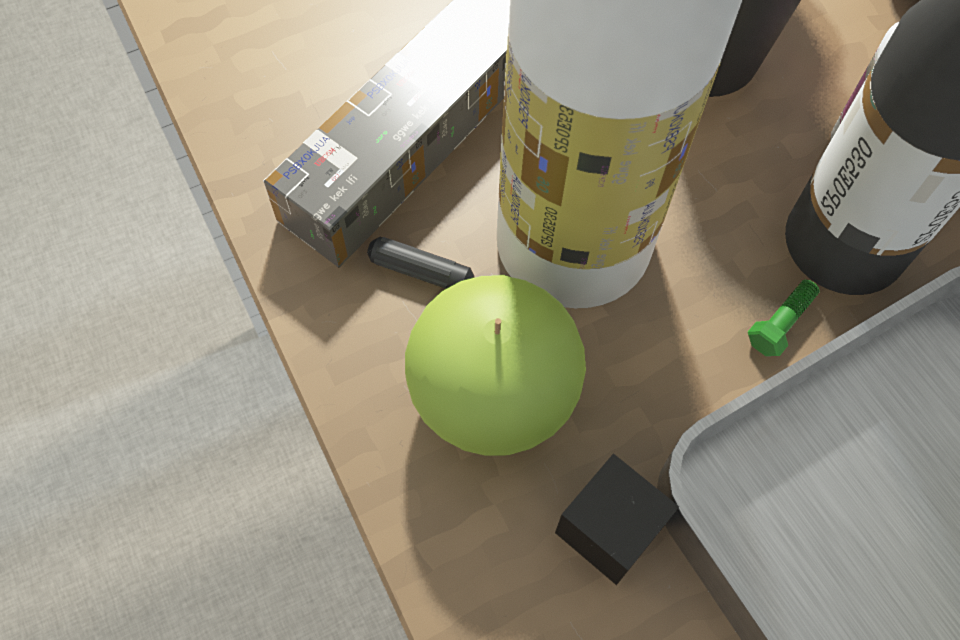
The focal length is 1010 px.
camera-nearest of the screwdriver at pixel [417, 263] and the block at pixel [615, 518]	the block
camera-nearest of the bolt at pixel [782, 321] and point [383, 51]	the bolt at pixel [782, 321]
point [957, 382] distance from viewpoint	46 cm
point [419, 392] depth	41 cm
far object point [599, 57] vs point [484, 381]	point [484, 381]
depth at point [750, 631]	40 cm
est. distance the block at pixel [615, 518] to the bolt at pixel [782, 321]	13 cm
